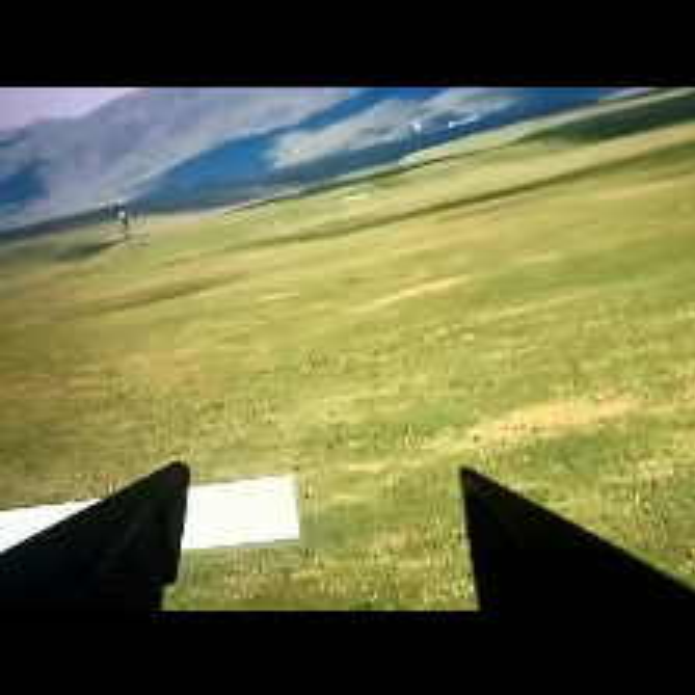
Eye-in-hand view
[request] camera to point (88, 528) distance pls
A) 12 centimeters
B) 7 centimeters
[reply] A)
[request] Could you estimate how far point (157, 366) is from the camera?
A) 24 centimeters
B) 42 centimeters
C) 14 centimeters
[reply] B)
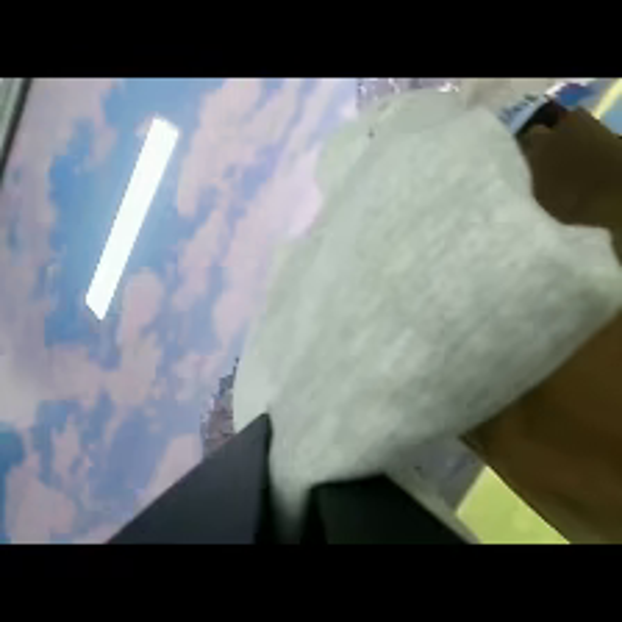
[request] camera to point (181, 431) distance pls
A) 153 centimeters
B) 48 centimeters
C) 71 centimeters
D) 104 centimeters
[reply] C)
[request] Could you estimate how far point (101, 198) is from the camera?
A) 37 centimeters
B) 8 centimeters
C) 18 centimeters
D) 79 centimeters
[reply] D)
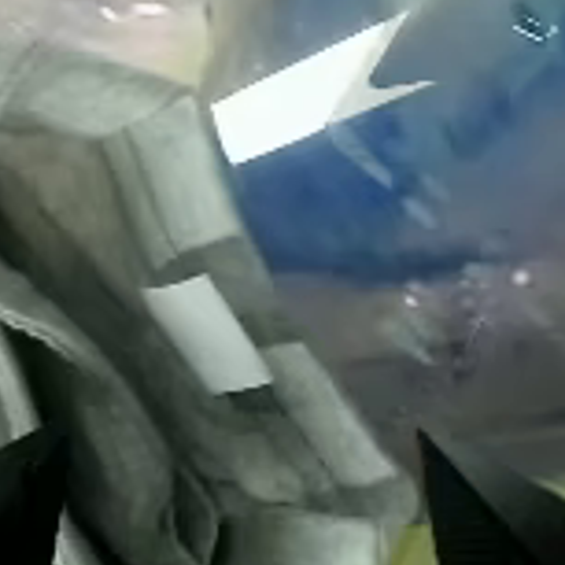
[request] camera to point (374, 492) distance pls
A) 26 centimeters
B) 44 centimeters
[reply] A)
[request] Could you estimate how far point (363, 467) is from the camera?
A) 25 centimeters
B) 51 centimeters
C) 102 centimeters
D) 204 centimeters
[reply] A)
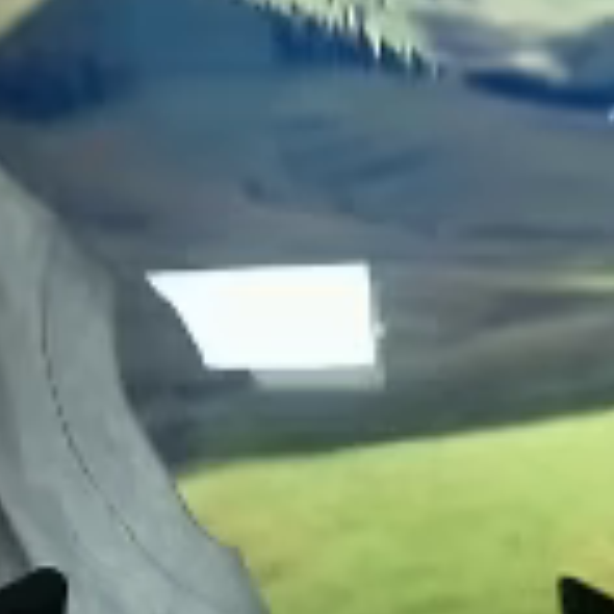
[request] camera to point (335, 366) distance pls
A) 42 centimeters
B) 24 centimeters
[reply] A)
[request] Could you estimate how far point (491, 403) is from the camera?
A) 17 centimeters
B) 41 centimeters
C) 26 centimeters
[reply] B)
